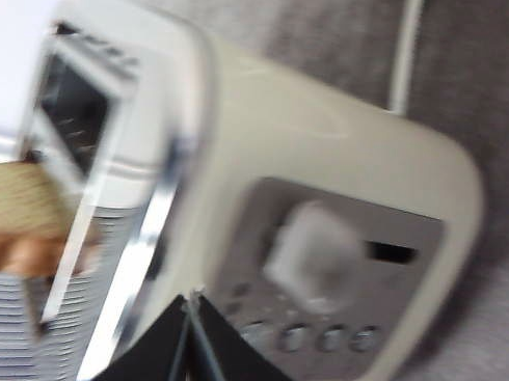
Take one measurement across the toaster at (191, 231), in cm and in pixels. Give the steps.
Real size ≈ 25.6 cm
Edge pixels: (19, 155), (422, 333)
Size in pixels = sqrt((422 - 19)^2 + (333 - 155)^2) = 441 px
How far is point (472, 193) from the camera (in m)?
0.204
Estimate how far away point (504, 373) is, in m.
0.212
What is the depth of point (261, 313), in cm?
16.5
